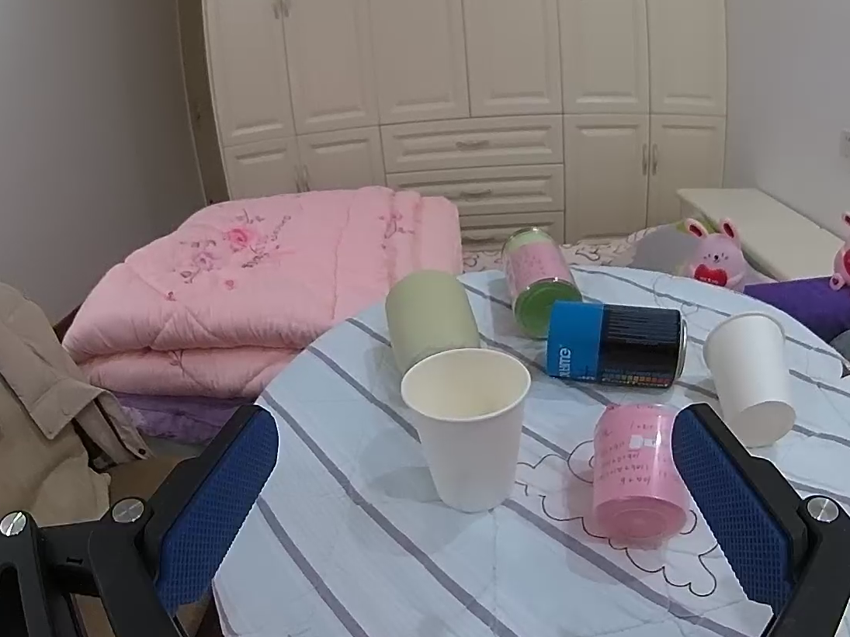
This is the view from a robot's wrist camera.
The dark can at (596, 342) — how wide is it in reality in cm? No need to be exact. Just the number.
6
Please report the distance between the lens and the pink cup at (639, 489). Use cm. No need to be exact. Just the number.
22
